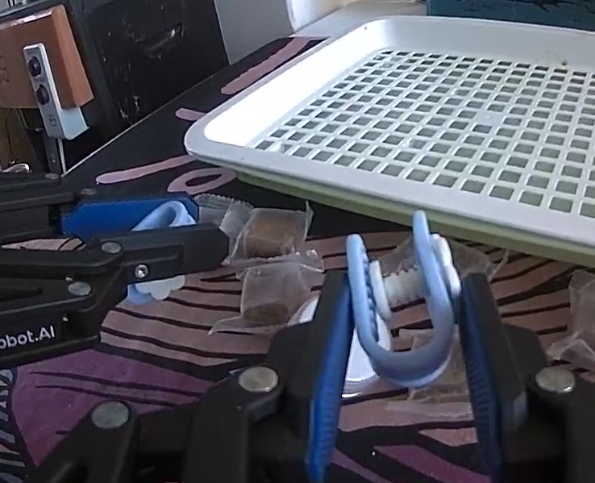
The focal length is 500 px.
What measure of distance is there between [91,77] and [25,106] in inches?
5.12

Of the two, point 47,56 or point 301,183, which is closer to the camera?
point 301,183

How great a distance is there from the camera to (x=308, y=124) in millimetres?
334

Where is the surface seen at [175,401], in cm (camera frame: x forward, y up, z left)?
(19.6, -6.7, 5.3)

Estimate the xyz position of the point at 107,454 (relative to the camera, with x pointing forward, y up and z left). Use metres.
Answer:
(0.069, -0.034, 0.031)

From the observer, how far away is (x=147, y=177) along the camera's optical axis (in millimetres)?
340

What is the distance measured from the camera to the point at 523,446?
6.7 cm

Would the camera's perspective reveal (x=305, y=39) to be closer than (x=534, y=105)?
No

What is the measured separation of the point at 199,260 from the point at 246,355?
1.97 inches

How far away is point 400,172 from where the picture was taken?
264mm

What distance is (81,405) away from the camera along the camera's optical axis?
20.1cm

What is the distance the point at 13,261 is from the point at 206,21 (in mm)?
519

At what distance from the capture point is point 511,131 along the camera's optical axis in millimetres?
277

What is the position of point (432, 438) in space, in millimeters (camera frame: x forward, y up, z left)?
(161, -71, -44)

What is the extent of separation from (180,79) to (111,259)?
457 millimetres

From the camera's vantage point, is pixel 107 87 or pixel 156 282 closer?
pixel 156 282

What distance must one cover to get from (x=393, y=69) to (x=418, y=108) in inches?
3.08

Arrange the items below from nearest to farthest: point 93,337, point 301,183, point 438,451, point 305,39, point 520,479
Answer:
point 520,479 < point 93,337 < point 438,451 < point 301,183 < point 305,39

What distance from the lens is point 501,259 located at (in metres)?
0.216

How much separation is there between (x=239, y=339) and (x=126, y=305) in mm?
70

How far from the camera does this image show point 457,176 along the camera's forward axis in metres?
0.251

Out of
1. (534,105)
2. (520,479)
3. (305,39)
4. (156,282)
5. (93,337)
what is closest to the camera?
(520,479)

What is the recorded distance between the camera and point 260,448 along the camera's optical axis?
7.5 centimetres
